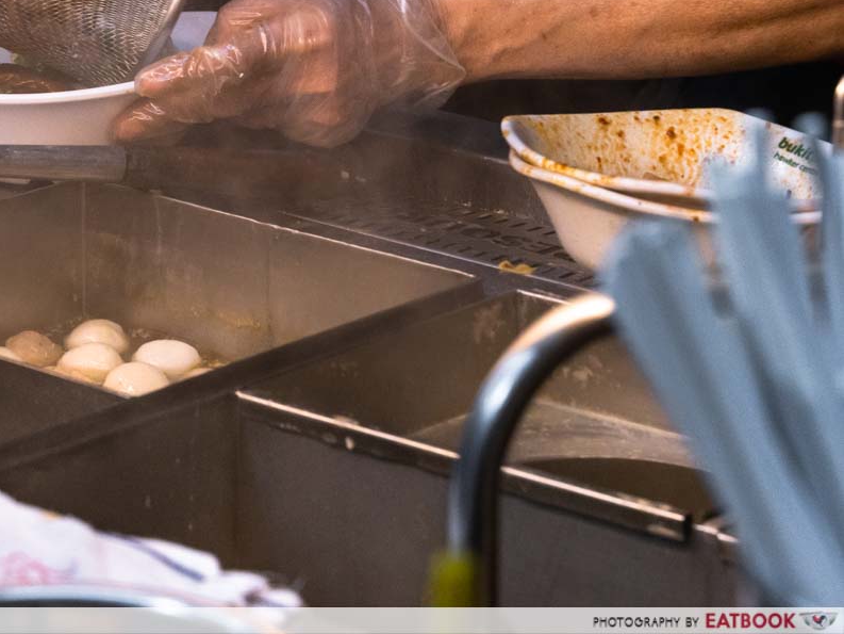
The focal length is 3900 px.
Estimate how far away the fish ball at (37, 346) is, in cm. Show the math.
Endpoints: (10, 337), (56, 364)
True size ≈ 3.1 cm
Size in pixels = sqrt((56 - 10)^2 + (364 - 337)^2) = 53 px
Depth = focal length * true size / size in pixels = 3900 * 3.1 / 53 = 228.1 cm
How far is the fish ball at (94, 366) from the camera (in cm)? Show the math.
Endpoints: (65, 351), (118, 366)
True size ≈ 3.2 cm
Size in pixels = sqrt((118 - 65)^2 + (366 - 351)^2) = 55 px
Depth = focal length * true size / size in pixels = 3900 * 3.2 / 55 = 226.9 cm
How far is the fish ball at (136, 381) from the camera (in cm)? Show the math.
Endpoints: (102, 381), (170, 381)
True size ≈ 3.8 cm
Size in pixels = 170 - 102 = 68 px
Depth = focal length * true size / size in pixels = 3900 * 3.8 / 68 = 217.9 cm
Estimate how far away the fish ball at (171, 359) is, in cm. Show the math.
Endpoints: (142, 343), (196, 368)
True size ≈ 3.4 cm
Size in pixels = sqrt((196 - 142)^2 + (368 - 343)^2) = 60 px
Depth = focal length * true size / size in pixels = 3900 * 3.4 / 60 = 221.0 cm
